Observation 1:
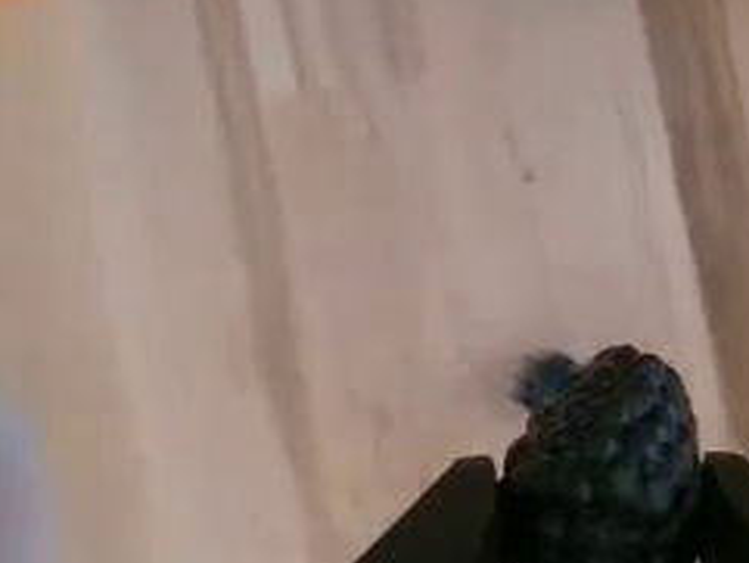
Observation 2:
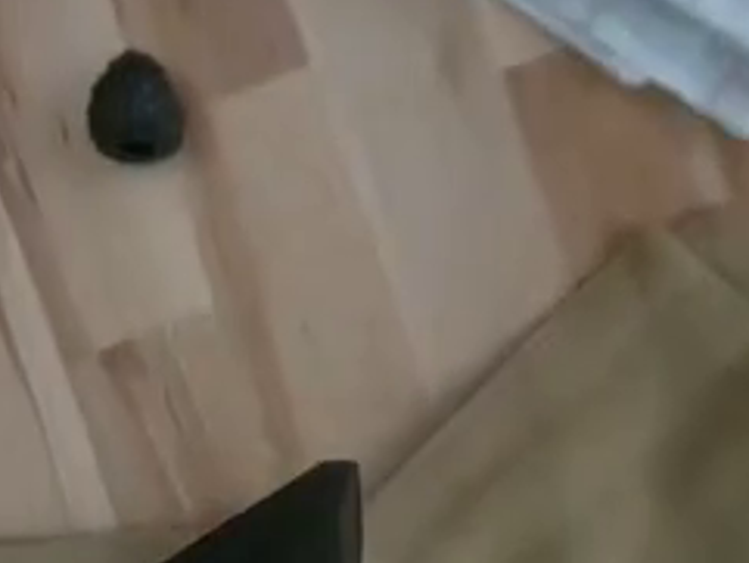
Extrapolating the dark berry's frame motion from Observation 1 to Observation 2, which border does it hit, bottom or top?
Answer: top
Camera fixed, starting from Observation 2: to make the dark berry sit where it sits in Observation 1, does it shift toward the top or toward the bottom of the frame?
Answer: toward the bottom
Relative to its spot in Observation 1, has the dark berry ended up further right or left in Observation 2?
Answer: left
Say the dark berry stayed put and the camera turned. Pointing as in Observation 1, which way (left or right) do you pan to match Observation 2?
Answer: right
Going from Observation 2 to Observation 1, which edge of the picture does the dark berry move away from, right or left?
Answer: left
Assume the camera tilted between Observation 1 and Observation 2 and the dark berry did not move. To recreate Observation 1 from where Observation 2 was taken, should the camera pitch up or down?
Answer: up
